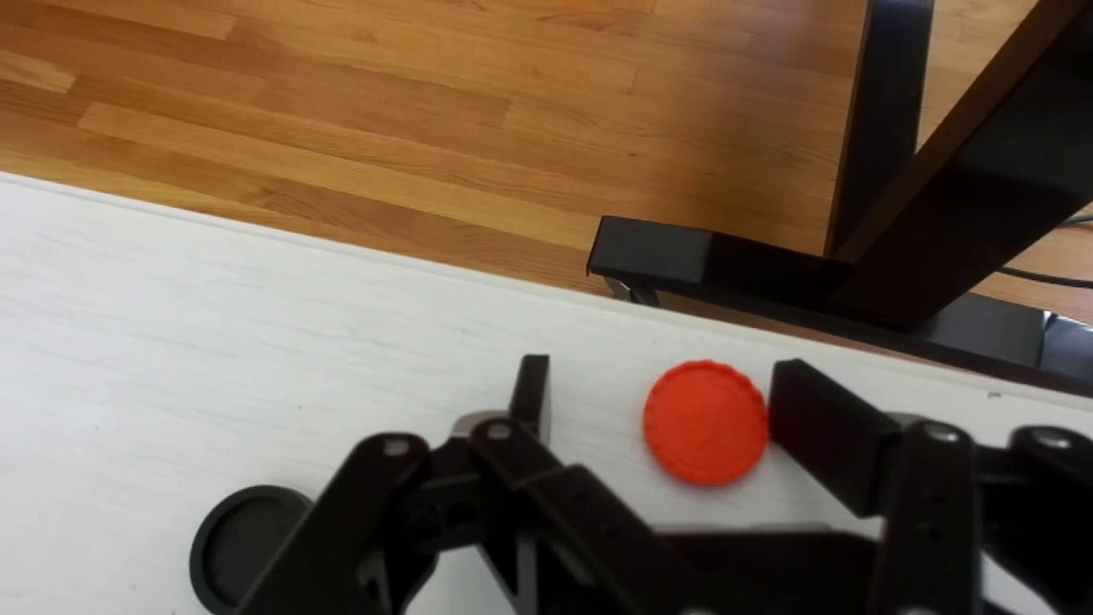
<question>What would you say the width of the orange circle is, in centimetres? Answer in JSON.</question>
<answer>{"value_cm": 3.1}</answer>
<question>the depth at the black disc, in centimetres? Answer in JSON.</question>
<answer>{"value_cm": 15.5}</answer>
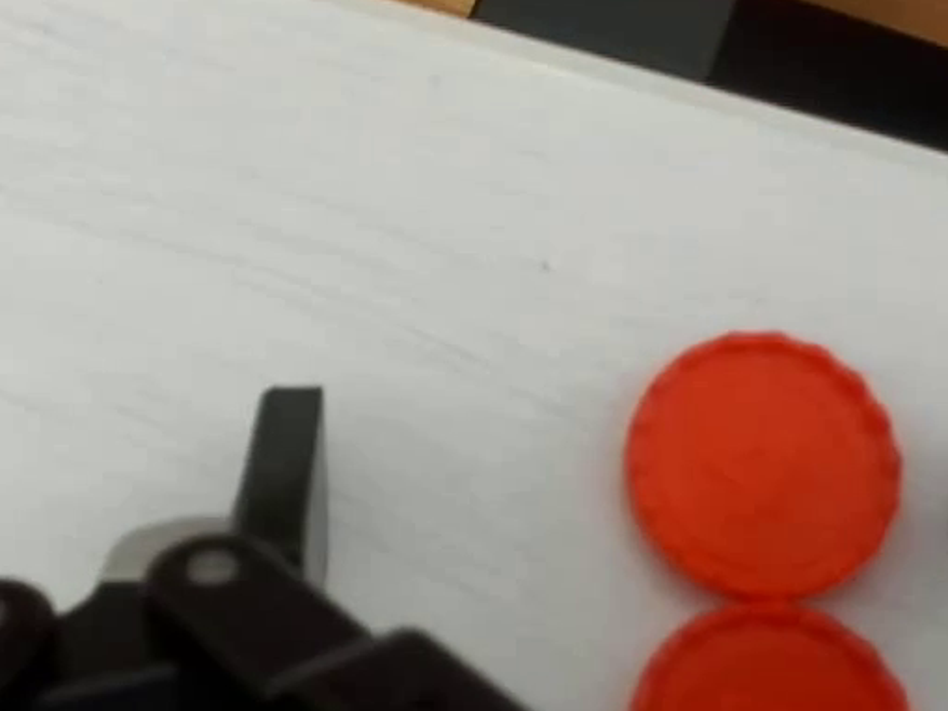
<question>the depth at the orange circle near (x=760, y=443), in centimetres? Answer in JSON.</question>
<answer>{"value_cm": 15.9}</answer>
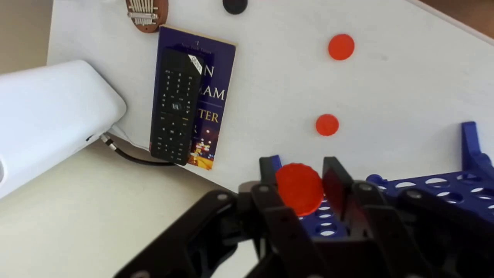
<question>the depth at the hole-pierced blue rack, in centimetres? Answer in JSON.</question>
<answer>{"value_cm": 30.9}</answer>
